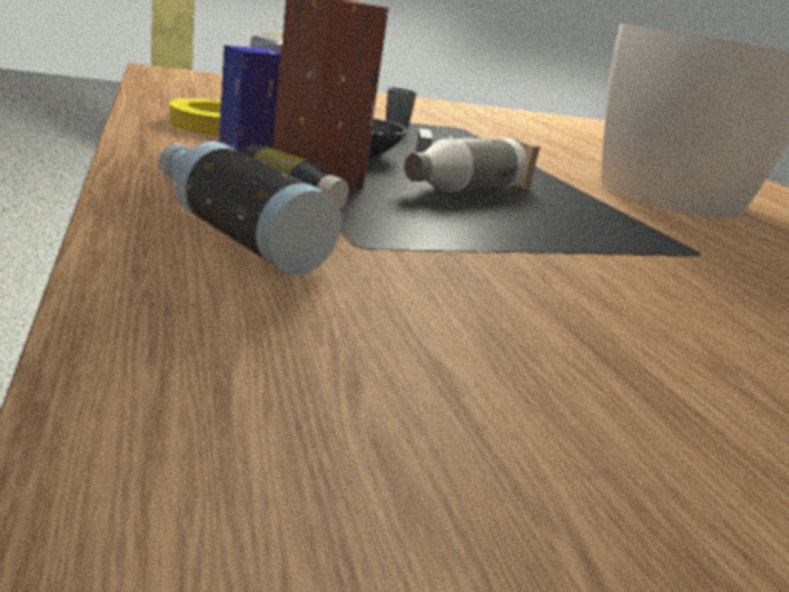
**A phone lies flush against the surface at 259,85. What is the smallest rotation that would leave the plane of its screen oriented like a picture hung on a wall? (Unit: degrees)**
~0°

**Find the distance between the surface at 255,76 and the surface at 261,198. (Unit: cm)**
~26.7 cm

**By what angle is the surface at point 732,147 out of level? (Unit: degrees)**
~81°

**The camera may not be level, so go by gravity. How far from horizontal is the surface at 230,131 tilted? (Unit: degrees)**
~90°

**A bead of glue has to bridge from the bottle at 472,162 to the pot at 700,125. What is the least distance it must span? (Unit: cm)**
~16.1 cm

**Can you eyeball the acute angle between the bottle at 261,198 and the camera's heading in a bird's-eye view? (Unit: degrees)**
~48°

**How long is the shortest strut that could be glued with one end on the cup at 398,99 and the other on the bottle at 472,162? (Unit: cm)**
~23.6 cm

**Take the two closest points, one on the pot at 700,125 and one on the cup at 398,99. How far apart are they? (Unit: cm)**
~27.4 cm

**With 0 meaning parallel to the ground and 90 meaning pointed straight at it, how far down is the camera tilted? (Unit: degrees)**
~24°

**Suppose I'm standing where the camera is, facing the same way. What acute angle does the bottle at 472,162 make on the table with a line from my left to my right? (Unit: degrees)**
~40°

